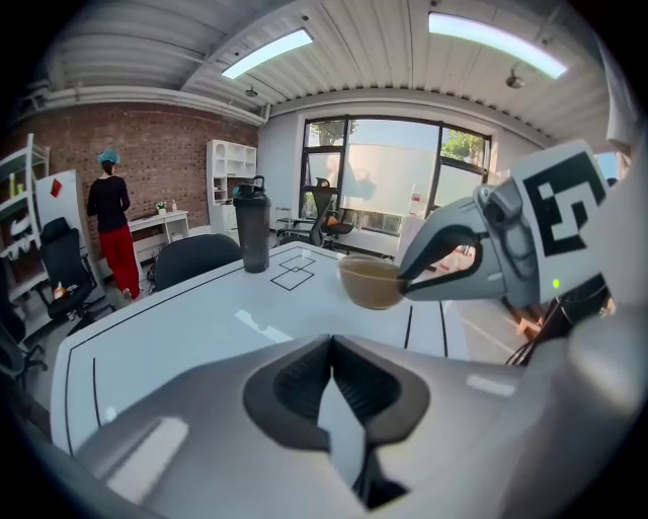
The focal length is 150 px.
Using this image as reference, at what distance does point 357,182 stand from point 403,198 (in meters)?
0.882

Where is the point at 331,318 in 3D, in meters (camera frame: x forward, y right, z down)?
(0.267, 0.005, 0.110)

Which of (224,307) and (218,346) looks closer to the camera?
(218,346)

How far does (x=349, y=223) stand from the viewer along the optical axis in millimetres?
2814

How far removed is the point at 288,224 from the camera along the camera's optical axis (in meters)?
2.882

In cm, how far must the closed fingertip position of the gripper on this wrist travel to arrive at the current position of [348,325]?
16.0

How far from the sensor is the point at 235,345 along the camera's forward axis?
0.190 metres

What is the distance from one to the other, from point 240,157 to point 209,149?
634mm

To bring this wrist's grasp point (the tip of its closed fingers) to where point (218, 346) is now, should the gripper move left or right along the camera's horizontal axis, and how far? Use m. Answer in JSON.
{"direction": "left", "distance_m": 0.173}

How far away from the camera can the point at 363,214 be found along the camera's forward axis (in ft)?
9.383

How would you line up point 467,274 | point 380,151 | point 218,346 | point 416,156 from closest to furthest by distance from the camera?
point 467,274, point 218,346, point 416,156, point 380,151

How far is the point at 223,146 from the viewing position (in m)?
2.021

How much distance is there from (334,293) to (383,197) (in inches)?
107.73

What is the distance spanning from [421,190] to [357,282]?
230.0cm

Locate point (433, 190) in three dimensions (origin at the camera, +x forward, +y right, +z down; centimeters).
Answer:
(217.3, 178.1, -116.1)

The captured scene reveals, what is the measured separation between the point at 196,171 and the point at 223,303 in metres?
3.149

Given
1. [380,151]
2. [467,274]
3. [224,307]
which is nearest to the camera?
[467,274]

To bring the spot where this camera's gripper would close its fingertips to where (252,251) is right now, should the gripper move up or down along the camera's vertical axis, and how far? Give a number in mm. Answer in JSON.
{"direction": "up", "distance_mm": 69}

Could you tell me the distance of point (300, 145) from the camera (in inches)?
106.57

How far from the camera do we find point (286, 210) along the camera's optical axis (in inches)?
106.61

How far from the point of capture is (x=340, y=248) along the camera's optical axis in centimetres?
286.5

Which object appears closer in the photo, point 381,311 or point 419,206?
point 381,311

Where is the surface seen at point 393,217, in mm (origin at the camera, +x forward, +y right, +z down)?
(2663, 1196, -760)

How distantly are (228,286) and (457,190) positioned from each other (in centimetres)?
318.1

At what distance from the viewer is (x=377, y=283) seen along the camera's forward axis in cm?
16.3

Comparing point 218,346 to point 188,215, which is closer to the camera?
point 218,346

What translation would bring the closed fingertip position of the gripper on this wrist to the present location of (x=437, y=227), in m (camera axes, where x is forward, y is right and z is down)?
(0.021, 0.099, -0.084)
